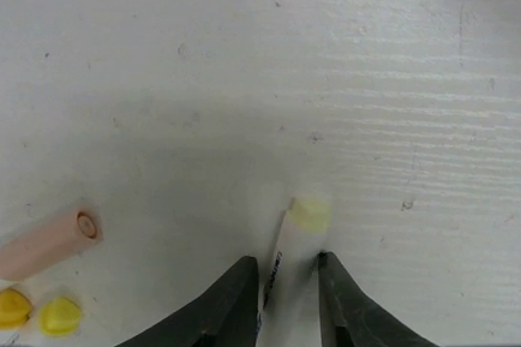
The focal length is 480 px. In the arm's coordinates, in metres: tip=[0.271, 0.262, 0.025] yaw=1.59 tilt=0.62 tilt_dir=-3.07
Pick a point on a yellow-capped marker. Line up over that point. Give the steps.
Yellow-capped marker: at (7, 310)
Going straight down, the gripper lands at: (288, 264)
Error right in the image ≈ -0.088 m
Error up in the image ≈ -0.012 m
Image right, in the arm's axes = (cos(yaw), sin(yaw)) = (cos(1.59), sin(1.59)) = (-0.019, 1.000)
Image up, in the arm's axes = (-sin(yaw), cos(yaw)) = (-1.000, -0.019)
Move = error right × image right + error up × image up = -0.088 × (-0.019, 1.000) + (-0.012) × (-1.000, -0.019) = (0.014, -0.088) m
Goal = tip + move = (0.271, 0.262) + (0.014, -0.088) = (0.285, 0.174) m
Length of the move = √(0.014² + (-0.088)²) = 0.089 m
Already lined up (within 0.02 m)? 0.089 ≥ 0.02, so no
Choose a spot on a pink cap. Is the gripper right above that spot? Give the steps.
Pink cap: at (71, 232)
Going straight down, the gripper lands at: (288, 264)
Error right in the image ≈ -0.063 m
Error up in the image ≈ 0.013 m
Image right, in the arm's axes = (cos(yaw), sin(yaw)) = (cos(1.59), sin(1.59)) = (-0.019, 1.000)
Image up, in the arm's axes = (-sin(yaw), cos(yaw)) = (-1.000, -0.019)
Move = error right × image right + error up × image up = -0.063 × (-0.019, 1.000) + 0.013 × (-1.000, -0.019) = (-0.012, -0.063) m
Goal = tip + move = (0.271, 0.262) + (-0.012, -0.063) = (0.259, 0.199) m
Length of the move = √((-0.012)² + (-0.063)²) = 0.064 m
Lined up (within 0.02 m)? 0.064 ≥ 0.02, so no
